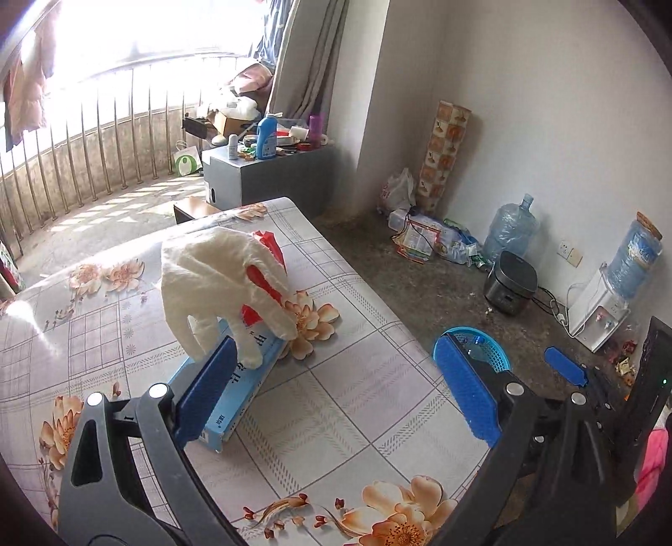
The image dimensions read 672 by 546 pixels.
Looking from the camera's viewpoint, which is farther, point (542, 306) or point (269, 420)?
point (542, 306)

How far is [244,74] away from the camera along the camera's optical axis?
117.8 cm

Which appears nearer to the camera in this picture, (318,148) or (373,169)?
(318,148)

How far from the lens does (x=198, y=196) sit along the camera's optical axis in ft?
4.915

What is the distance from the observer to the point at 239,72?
117.6cm

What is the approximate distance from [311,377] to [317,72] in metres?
1.471

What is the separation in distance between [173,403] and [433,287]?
116.8 cm

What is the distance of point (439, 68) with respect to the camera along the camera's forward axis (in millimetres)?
1201

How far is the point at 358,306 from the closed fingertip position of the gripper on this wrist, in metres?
0.203

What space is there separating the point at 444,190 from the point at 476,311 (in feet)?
2.938

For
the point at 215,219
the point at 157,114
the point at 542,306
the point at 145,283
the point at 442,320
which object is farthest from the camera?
the point at 157,114

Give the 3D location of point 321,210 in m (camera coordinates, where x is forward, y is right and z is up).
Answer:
(1.457, -0.098, 0.325)

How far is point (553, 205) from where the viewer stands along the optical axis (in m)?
1.069

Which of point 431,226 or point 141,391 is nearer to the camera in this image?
point 141,391

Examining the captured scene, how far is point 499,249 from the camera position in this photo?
1.217 metres

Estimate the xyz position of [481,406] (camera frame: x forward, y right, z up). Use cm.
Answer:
(6.6, 4.7, -4.6)

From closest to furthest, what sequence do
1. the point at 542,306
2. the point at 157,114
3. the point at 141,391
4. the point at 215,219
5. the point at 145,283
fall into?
the point at 141,391
the point at 145,283
the point at 215,219
the point at 542,306
the point at 157,114

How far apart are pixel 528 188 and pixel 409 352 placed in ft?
4.786

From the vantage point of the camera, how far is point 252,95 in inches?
48.42

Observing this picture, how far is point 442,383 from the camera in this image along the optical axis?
25.5cm

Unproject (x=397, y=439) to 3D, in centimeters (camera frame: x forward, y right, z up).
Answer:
(20.1, 5.7, -16.3)

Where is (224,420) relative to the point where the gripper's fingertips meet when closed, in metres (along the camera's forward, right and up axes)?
(0.036, -0.091, -0.088)

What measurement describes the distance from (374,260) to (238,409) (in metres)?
1.076

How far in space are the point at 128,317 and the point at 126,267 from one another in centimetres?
10.5

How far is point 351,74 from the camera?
106.7 centimetres

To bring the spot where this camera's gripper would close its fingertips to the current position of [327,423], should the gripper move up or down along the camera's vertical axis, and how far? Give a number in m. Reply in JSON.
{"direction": "down", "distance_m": 0.110}

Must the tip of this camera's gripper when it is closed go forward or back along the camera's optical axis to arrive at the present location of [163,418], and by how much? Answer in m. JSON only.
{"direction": "back", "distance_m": 0.079}
